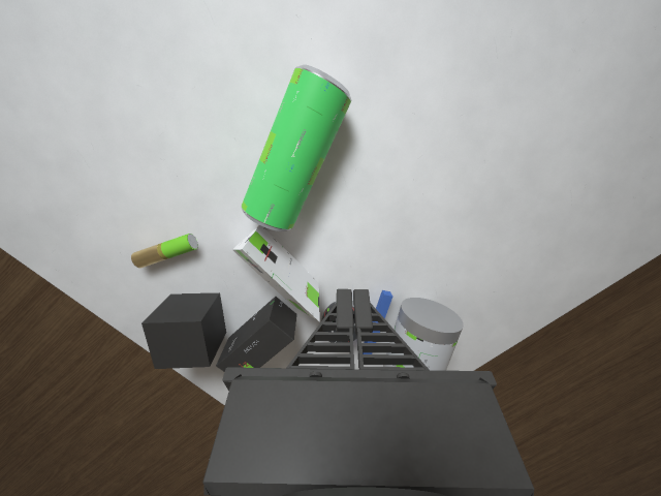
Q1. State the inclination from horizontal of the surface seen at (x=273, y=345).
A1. 0°

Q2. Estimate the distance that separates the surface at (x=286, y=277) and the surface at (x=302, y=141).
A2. 0.122 meters

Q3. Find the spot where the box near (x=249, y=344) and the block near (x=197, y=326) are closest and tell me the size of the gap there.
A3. 0.006 meters

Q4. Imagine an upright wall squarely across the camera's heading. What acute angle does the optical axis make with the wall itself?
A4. 20°

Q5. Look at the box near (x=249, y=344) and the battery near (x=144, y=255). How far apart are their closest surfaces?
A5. 0.101 meters

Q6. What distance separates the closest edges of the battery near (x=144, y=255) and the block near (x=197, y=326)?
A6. 0.042 meters

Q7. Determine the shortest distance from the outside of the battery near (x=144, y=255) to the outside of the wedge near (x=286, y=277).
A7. 0.035 meters

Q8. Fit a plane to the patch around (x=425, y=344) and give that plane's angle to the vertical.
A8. 65°

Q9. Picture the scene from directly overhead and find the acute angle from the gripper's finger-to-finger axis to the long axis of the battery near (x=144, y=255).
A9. 19°

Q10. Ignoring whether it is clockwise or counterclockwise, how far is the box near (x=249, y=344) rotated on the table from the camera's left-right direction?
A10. 43°

